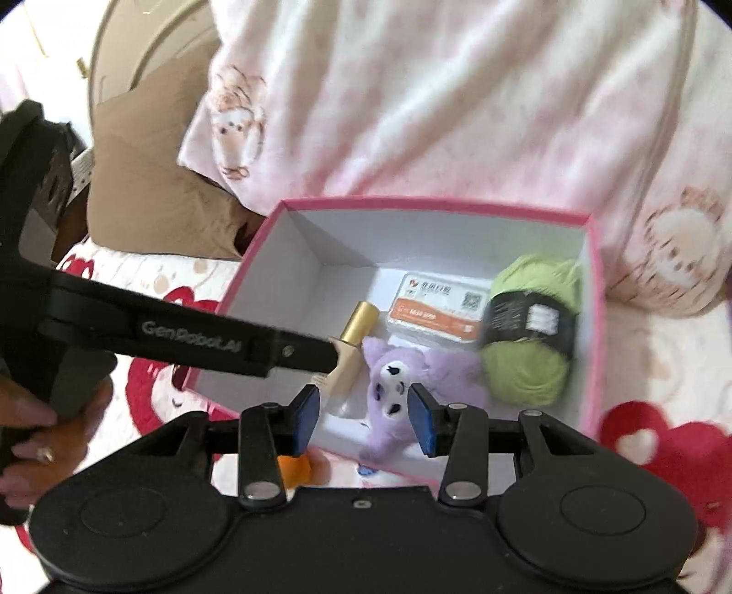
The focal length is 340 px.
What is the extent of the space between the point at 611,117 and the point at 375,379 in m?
0.296

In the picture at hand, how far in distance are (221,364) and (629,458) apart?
306 mm

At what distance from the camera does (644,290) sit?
0.793ft

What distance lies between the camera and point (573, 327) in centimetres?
22.3

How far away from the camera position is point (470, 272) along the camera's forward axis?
32.0cm

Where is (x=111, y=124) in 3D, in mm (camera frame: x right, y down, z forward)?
(-519, -396, 480)

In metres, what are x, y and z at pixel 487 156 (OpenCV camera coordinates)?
(0.110, -0.140, 0.262)

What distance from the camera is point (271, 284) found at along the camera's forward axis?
0.330 meters

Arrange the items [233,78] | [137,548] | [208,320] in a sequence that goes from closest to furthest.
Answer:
[137,548], [208,320], [233,78]

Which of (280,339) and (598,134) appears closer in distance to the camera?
(280,339)

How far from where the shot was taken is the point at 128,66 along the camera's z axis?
46.6 centimetres

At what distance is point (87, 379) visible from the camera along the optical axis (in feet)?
0.337

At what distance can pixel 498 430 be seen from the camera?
0.280ft

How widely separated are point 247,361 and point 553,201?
0.269 metres

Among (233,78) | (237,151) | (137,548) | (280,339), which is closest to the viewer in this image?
(137,548)

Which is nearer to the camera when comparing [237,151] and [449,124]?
[449,124]

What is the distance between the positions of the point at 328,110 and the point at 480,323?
24.2 centimetres

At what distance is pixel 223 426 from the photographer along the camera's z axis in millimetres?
88

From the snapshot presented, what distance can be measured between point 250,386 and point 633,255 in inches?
14.83

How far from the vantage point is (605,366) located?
0.252m

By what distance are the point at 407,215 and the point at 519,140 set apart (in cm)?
12.1

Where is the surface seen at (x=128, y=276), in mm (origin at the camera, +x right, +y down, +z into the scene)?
(-445, -75, 537)

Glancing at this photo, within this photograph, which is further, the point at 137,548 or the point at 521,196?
the point at 521,196
